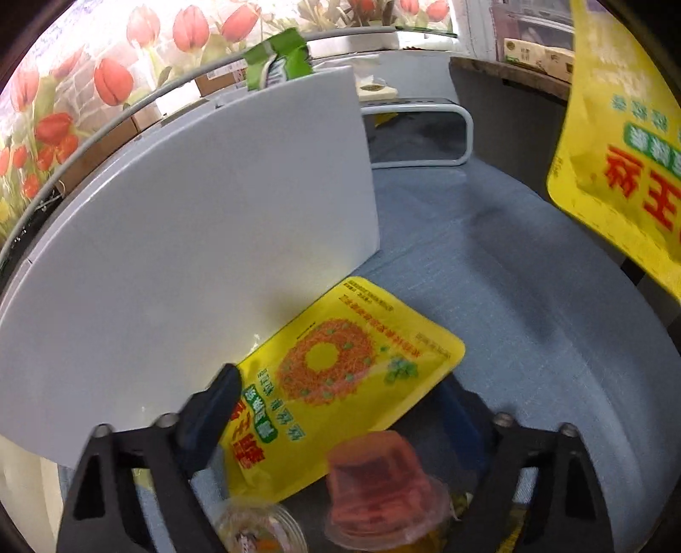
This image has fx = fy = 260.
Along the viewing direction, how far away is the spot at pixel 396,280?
The spot at pixel 396,280 sits about 6.2 inches away.
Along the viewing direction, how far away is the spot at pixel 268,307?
The spot at pixel 268,307 sits about 5.2 inches away.
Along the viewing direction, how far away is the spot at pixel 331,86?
The spot at pixel 331,86 sits about 3.2 inches away.
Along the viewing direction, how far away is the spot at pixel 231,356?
The spot at pixel 231,356 sits about 5.2 inches away.
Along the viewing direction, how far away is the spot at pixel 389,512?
The spot at pixel 389,512 sits about 2.4 inches away.
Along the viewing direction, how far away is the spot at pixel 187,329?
The spot at pixel 187,329 sits about 4.1 inches away.
